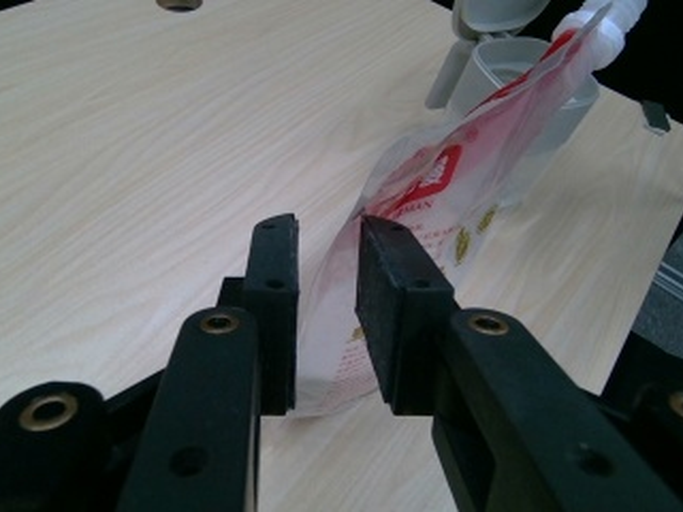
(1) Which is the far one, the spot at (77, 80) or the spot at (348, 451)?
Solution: The spot at (77, 80).
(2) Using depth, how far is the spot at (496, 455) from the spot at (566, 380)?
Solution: ~0.014 m.
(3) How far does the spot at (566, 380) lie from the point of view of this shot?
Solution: ~0.065 m.
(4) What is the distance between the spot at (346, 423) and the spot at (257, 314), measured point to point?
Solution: ~0.194 m.
